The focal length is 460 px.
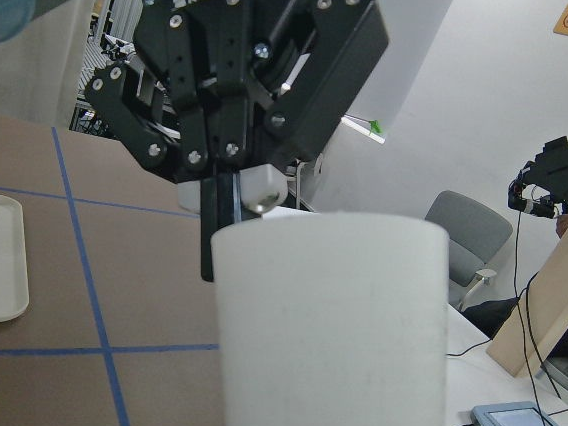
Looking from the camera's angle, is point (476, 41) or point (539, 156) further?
point (476, 41)

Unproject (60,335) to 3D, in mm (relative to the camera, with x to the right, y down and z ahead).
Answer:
(-268, 147, 549)

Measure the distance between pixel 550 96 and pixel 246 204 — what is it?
2744 millimetres

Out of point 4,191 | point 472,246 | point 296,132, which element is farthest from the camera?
point 472,246

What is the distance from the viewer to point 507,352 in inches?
45.96

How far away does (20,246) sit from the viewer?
2.173ft

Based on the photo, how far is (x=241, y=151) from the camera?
175mm

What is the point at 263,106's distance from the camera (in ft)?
0.620

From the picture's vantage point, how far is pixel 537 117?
249.3 cm

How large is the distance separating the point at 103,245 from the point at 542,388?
108.3 cm

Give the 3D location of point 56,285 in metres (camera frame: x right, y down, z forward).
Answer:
(-0.311, 0.099, 0.627)

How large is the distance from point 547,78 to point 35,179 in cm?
254.6

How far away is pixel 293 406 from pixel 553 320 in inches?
46.96

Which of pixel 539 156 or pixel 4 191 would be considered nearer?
pixel 4 191

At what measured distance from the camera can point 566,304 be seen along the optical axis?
3.592 ft

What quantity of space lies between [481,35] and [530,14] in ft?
0.953

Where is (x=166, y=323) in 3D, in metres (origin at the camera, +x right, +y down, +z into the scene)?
(-0.165, 0.155, 0.647)

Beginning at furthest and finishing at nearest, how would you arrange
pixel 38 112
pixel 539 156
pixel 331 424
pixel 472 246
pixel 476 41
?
pixel 476 41
pixel 472 246
pixel 38 112
pixel 539 156
pixel 331 424

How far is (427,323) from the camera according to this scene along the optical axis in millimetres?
136

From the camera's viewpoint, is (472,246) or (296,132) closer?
(296,132)

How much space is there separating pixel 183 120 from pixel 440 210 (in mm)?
2719

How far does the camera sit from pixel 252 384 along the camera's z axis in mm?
134

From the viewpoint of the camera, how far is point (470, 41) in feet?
9.416
